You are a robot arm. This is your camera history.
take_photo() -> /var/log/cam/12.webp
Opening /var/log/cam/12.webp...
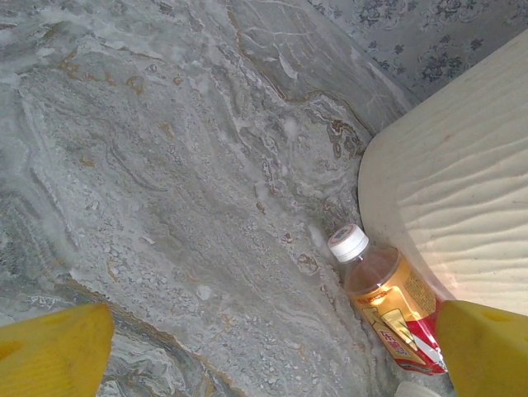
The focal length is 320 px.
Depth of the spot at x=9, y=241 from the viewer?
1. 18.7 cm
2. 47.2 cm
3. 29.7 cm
1
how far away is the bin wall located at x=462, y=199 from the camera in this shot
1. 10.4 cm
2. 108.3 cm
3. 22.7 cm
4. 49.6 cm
3
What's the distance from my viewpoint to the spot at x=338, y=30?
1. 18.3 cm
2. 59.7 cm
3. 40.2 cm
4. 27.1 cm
3
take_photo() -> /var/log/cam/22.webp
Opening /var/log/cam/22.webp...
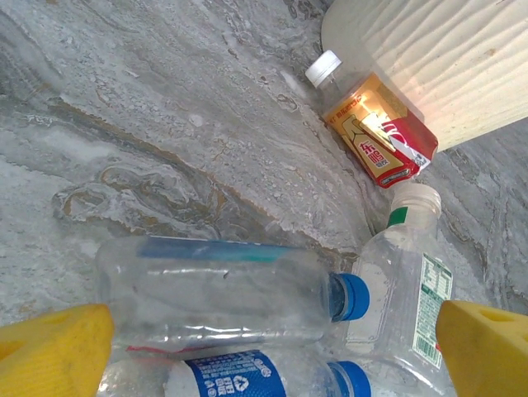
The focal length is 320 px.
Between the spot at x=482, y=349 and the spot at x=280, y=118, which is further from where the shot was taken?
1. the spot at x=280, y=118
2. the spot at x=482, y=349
1
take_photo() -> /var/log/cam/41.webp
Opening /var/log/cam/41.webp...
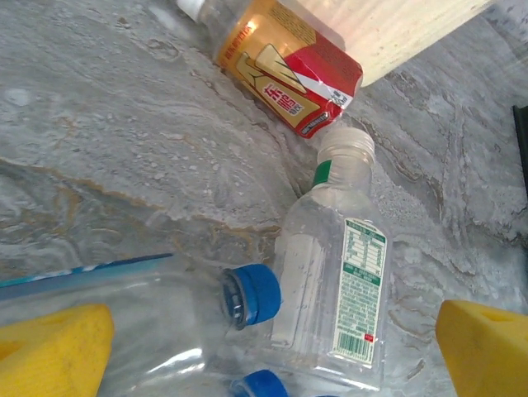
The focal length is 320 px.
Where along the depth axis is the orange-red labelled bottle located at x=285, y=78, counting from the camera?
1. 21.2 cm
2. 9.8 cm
1
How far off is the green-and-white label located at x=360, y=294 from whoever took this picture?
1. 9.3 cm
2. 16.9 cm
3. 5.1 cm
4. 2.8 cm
2
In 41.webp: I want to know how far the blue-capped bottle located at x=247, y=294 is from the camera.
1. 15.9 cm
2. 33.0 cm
1
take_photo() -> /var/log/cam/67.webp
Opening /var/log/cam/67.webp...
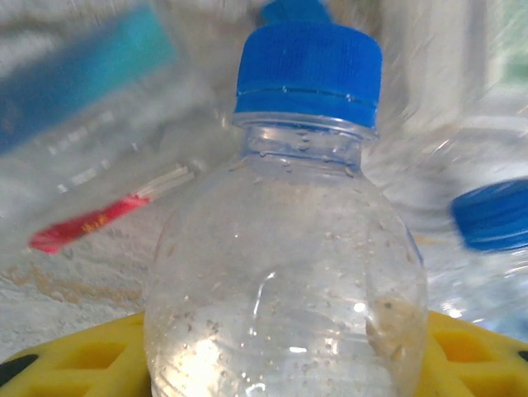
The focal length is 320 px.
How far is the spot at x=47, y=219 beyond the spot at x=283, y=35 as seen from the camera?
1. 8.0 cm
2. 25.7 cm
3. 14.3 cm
1
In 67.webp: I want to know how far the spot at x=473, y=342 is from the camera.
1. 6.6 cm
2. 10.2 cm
1
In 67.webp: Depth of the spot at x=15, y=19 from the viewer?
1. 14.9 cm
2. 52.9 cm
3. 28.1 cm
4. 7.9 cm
1
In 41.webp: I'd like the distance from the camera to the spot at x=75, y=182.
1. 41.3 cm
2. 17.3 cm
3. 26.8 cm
2
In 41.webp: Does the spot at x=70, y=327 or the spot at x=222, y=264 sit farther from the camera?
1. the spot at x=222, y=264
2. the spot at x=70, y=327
1
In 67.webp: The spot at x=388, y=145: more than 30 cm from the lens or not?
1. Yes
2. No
2
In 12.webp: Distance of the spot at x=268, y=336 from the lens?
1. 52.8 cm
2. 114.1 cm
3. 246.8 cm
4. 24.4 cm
4
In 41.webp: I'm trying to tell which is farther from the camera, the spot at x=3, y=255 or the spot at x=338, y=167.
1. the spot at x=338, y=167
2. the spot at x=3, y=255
1
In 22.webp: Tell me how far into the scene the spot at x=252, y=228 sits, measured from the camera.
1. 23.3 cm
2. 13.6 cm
1
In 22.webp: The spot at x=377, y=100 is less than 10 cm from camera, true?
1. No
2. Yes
1
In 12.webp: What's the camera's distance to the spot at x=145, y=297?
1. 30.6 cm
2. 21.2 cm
2
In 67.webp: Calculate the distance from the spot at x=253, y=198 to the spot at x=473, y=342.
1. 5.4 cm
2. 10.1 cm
1
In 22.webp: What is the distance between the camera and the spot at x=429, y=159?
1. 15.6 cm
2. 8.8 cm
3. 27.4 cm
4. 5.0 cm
3
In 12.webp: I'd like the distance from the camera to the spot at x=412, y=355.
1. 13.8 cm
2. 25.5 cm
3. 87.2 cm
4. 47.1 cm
2
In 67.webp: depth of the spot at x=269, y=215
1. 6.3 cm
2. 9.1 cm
1
